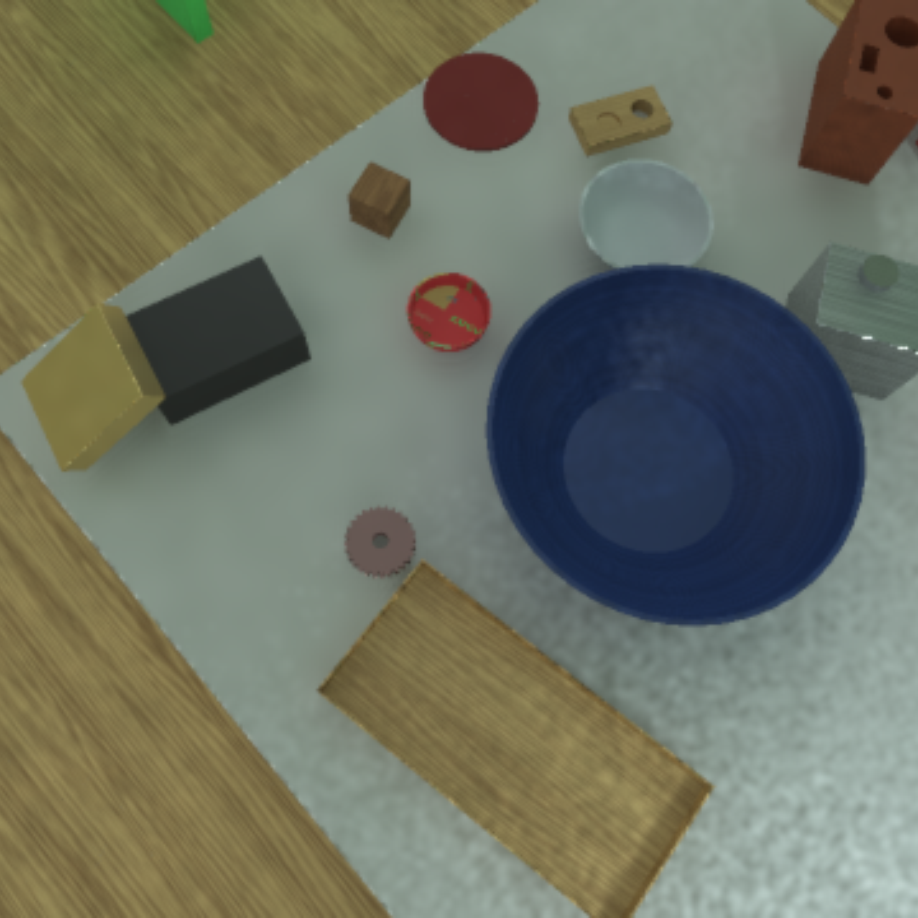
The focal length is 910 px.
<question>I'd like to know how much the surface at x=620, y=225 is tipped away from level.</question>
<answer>approx. 2 deg</answer>
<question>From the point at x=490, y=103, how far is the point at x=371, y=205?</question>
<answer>approx. 14.5 cm</answer>
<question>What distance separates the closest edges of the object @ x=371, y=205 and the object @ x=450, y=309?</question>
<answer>approx. 4.8 cm</answer>
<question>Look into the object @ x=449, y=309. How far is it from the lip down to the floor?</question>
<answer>approx. 1.2 cm</answer>
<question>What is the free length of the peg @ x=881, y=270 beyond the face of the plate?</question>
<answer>approx. 0.7 cm</answer>
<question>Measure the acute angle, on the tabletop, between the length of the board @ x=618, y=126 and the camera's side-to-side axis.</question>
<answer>approx. 20 deg</answer>
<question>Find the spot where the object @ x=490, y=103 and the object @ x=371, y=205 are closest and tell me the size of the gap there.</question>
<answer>approx. 6.4 cm</answer>
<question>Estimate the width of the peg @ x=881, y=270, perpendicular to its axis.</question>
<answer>approx. 2.4 cm</answer>
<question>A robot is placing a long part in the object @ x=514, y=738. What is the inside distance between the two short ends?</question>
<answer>approx. 21.8 cm</answer>
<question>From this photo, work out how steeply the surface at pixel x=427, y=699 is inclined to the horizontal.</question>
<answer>approx. 0 deg</answer>
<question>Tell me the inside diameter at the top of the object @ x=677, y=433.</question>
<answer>approx. 22.3 cm</answer>
